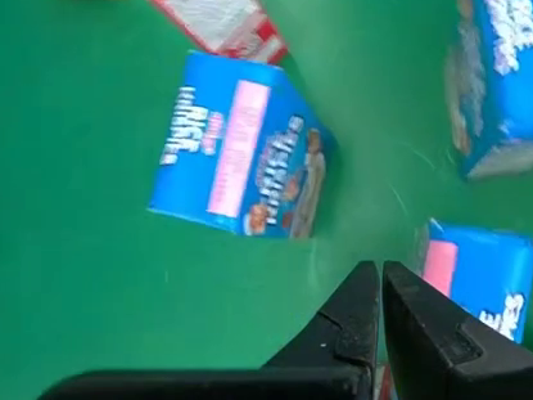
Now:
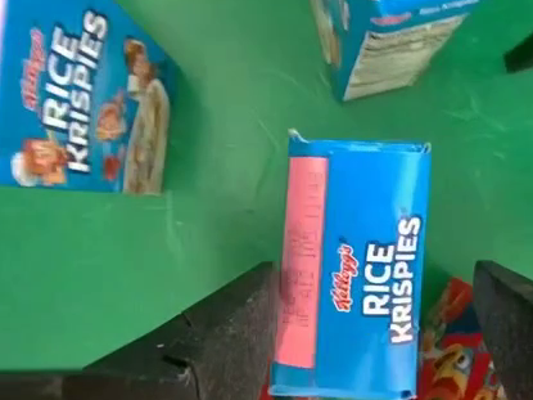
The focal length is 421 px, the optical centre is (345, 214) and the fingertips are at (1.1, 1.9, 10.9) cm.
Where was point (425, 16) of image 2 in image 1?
out of view
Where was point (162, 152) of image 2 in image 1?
[314, 207]
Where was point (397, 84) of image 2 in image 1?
[517, 169]
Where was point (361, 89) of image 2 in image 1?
[483, 171]
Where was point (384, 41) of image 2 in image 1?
[507, 150]
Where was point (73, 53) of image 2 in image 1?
[282, 145]
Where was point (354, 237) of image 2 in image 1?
[471, 304]
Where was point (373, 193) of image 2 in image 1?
[489, 274]
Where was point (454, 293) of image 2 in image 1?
out of view
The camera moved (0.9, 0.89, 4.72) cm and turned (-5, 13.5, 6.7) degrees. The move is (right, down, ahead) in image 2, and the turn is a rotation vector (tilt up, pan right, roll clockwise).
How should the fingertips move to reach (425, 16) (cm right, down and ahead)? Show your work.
Match in image 1: out of view, so can't triangulate
Estimated depth ≈ 12.5 cm
Right of the camera = (x - centre x) × depth / focal length = (425 - 345) × 12.5 / 421 = 2.4 cm
Down from the camera = (y - centre y) × depth / focal length = (16 - 214) × 12.5 / 421 = -5.9 cm
Offset = (right, down, depth) - fingertips = (2.4, -5.9, 12.5) - (1.1, 1.9, 10.9) = (1.3, -7.8, 1.6) cm
Is that point where the fingertips would close? no
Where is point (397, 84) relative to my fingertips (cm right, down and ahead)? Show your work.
Match in image 1: (517, 169)
Lens distortion: small
Without the rotation = (517, 169) rotated by (5, -13.5, -6.7) degrees = (403, 122)
Parallax in y = 122 - 84 = 38 px
Pixels from centre = 122 - 214 = -92 px
Depth = (focal length × move down - pixels from centre × move ahead) / parallax = (421 × 0.89 - (-92) × 4.72) / 38 = (374.69 - (-434.24)) / 38 = 808.93 / 38 = 21.3 cm
Right of the camera = (x - centre x) × depth / focal length = (397 - 345) × 21.3 / 421 = 2.6 cm
Down from the camera = (y - centre y) × depth / focal length = (84 - 214) × 21.3 / 421 = -6.6 cm
Offset = (right, down, depth) - fingertips = (2.6, -6.6, 21.3) - (1.1, 1.9, 10.9) = (1.5, -8.5, 10.4) cm
Is that point where the fingertips would close? no
